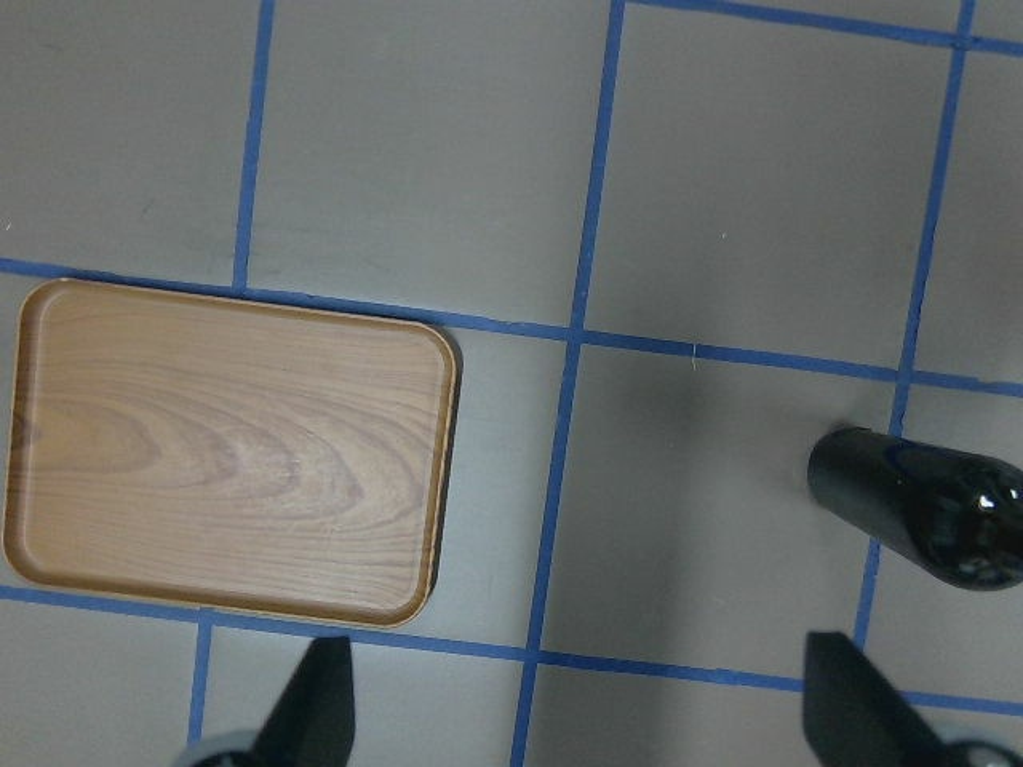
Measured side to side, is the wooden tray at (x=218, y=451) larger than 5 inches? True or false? True
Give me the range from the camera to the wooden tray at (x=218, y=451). Approximately 53.5 centimeters
